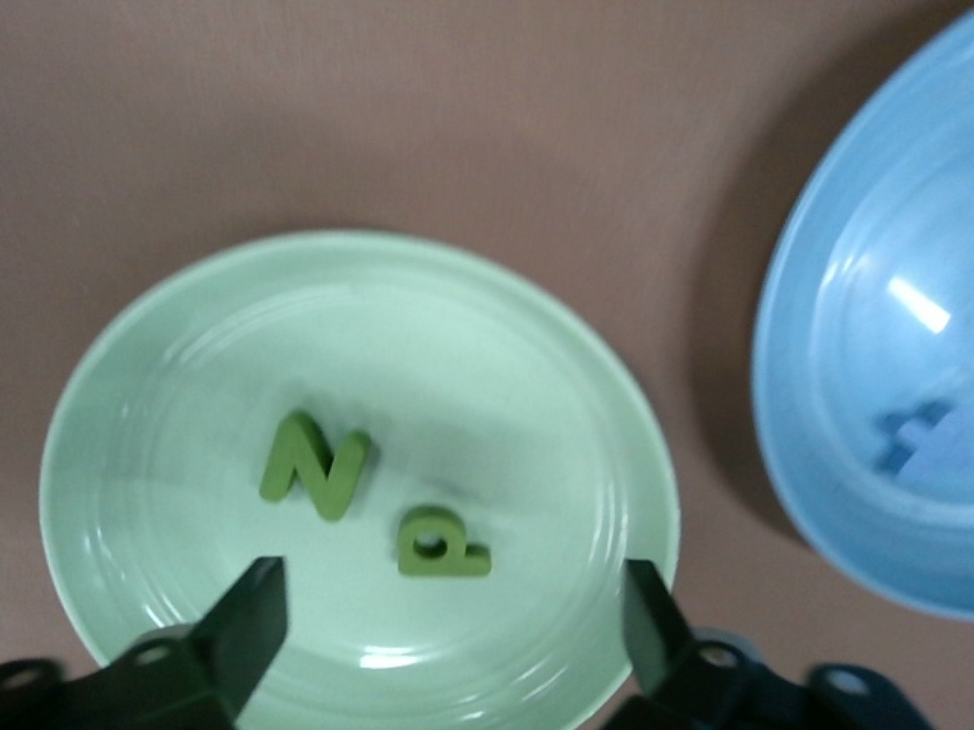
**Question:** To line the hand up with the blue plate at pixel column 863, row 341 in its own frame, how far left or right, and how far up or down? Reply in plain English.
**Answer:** Move 131 mm right and 69 mm up.

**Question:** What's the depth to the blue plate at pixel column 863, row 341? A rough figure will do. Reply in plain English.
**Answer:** It's roughly 189 mm from the lens.

